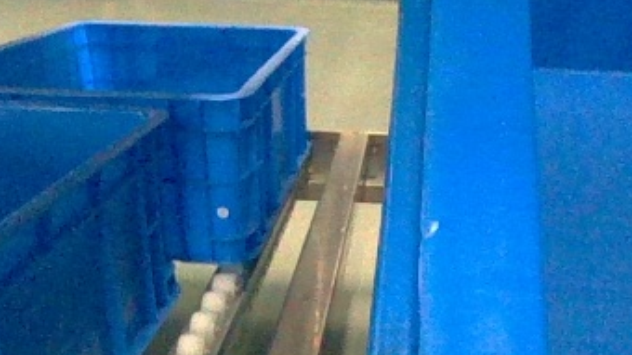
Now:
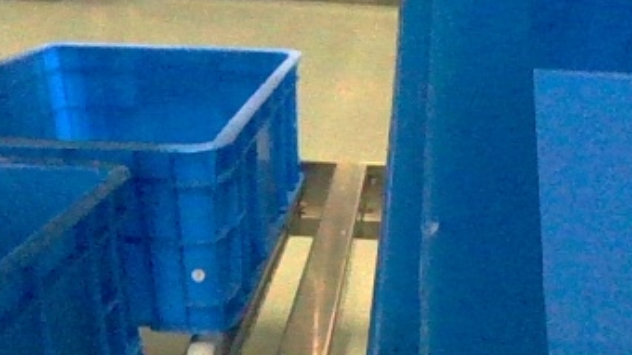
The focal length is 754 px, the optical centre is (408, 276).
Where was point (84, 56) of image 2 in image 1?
[110, 33]
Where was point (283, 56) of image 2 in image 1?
[292, 33]
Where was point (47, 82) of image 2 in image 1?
[77, 56]
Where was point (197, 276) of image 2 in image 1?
[222, 213]
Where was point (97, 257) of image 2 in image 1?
[142, 183]
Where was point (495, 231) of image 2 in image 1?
moved
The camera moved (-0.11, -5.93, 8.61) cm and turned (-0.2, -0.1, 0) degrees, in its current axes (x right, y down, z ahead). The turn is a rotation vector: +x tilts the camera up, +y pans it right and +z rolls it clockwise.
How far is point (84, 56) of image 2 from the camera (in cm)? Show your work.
Match in image 1: (110, 33)
Lens distortion: small
With the camera's turn undone = (110, 33) rotated by (0.2, 0.1, 0) degrees = (111, 30)
Shift in x = 111 - 84 = 27 px
Pixels from centre = 111 - 408 = -297 px
Depth = (focal length × move right - pixels from centre × move ahead) / shift = (754 × (-0.11) - (-297) × 8.61) / 27 = (-82.94 - (-2557.17)) / 27 = 2474.23 / 27 = 91.6 cm
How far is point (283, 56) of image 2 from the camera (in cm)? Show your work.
Match in image 1: (292, 33)
Lens distortion: small
With the camera's turn undone = (292, 33) rotated by (0.2, 0.1, 0) degrees = (293, 30)
Shift in y = 30 - 56 = -26 px
Pixels from centre = 30 - 276 = -246 px
Depth = (focal length × move down - pixels from centre × move ahead) / shift = (754 × (-5.93) - (-246) × 8.61) / (-26) = (-4471.22 - (-2118.06)) / (-26) = -2353.16 / (-26) = 90.5 cm
